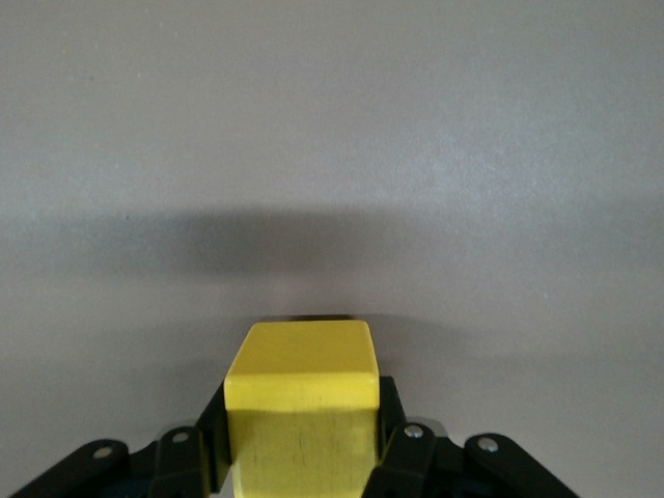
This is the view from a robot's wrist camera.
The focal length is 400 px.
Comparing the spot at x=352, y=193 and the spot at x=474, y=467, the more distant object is the spot at x=352, y=193.
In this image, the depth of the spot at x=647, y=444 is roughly 7.2 inches.
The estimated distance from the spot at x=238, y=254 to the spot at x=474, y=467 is 5.1 inches.
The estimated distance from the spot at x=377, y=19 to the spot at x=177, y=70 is 3.6 inches.
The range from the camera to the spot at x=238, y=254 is 7.4 inches.
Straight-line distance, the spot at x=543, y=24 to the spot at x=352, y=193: 4.2 inches.
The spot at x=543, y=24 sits 6.6 inches from the camera.
